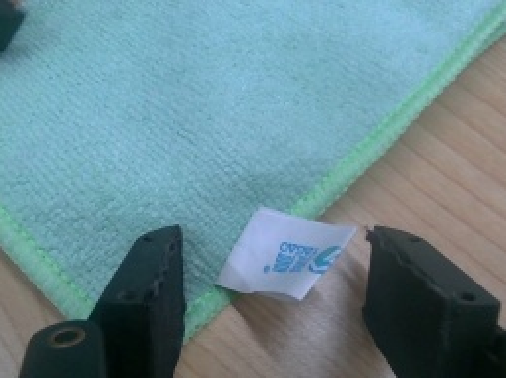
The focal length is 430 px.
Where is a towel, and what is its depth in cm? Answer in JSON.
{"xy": [160, 113], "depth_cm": 11.7}
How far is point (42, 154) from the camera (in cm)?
11.0
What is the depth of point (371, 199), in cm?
12.0
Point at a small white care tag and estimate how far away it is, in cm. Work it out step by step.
Pixel: (288, 247)
Edges: (277, 296), (294, 217)
Apparent size = √((294 - 277)² + (296 - 217)²) = 81 px
True size ≈ 1.7 cm
Distance = focal length · true size / apparent size = 430 · 1.7 / 81 = 9.0 cm
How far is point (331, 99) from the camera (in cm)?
12.0
